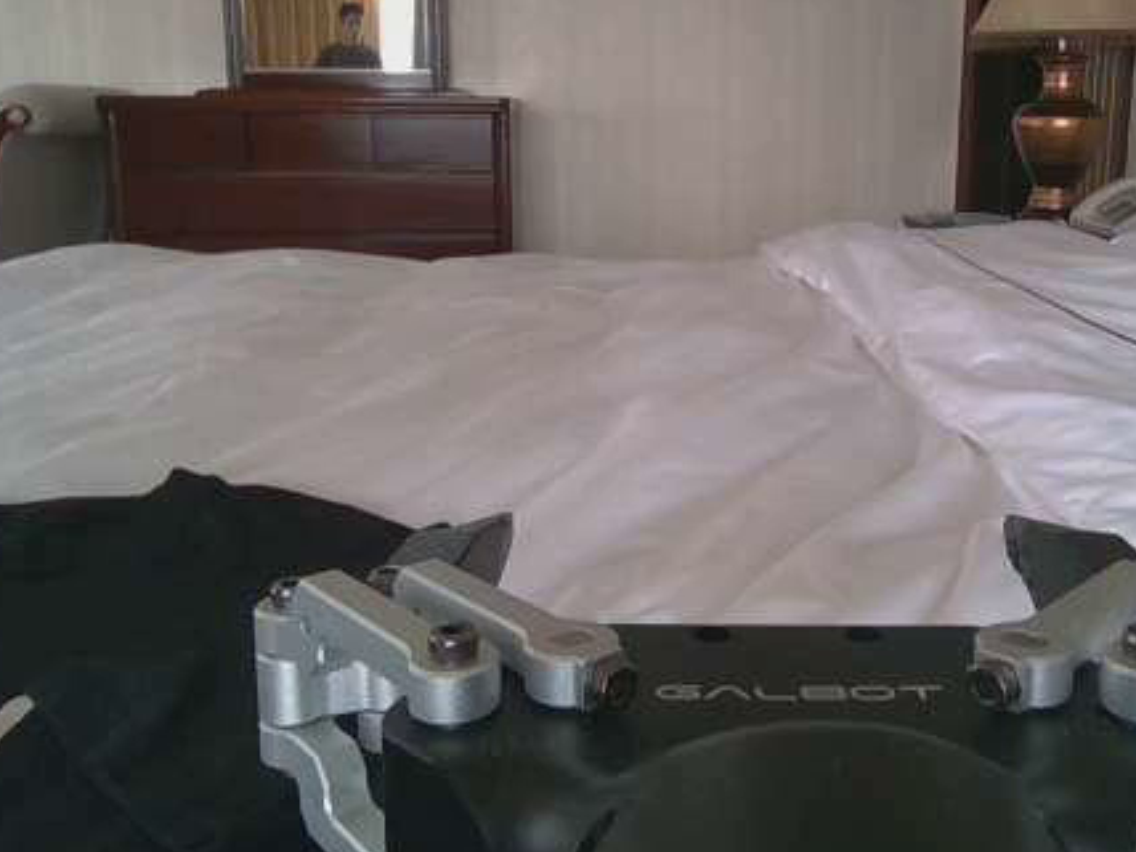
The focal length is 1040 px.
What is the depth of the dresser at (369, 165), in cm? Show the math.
Real span ≈ 114.9 cm
Edge pixels: (111, 157), (511, 170)
Apparent span = √((511 - 111)² + (170 - 157)²) = 400 px
Distance from the camera = focal length × real span / apparent span = 1040 × 114.9 / 400 = 298.7 cm
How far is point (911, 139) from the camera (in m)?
3.75
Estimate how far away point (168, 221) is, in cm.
303.2
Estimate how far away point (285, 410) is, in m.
0.80
